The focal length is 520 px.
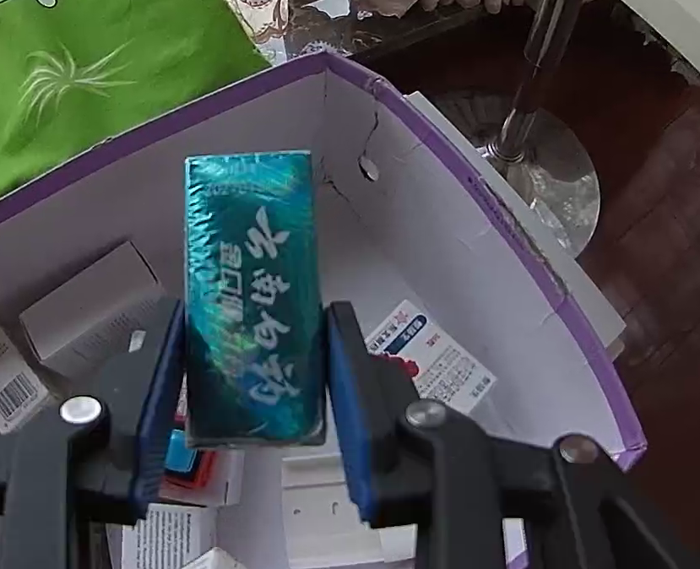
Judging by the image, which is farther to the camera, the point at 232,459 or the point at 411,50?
the point at 411,50

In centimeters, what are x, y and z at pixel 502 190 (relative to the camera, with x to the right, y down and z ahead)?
(6.8, -3.9, 21.9)

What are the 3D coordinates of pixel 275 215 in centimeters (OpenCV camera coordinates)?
(-1.7, -1.6, 11.7)

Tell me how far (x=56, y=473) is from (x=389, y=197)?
0.253 m

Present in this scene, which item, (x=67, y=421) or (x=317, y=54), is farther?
(x=317, y=54)

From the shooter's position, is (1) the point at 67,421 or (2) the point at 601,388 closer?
(1) the point at 67,421

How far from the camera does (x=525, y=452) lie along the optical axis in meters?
0.083

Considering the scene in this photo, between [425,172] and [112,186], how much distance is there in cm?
15.7

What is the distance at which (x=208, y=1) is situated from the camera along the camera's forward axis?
24.8 cm

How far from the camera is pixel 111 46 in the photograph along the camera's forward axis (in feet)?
0.823

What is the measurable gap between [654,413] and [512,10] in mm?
934

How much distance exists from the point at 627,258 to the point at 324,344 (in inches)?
39.54

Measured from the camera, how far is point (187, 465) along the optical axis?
206 millimetres

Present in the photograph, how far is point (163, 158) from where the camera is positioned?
24.3 cm

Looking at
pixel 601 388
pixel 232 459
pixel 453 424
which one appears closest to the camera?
pixel 453 424

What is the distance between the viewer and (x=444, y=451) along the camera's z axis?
0.078m

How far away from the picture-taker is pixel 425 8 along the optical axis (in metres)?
0.973

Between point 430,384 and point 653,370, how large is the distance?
32.12 inches

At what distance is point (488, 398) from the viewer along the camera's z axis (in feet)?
0.963

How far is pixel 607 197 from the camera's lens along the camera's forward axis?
0.990m

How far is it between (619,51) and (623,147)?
0.342 m

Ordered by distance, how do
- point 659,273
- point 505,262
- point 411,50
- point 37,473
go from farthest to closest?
point 411,50
point 659,273
point 505,262
point 37,473

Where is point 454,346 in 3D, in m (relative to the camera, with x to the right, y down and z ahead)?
(0.055, 0.033, 0.266)
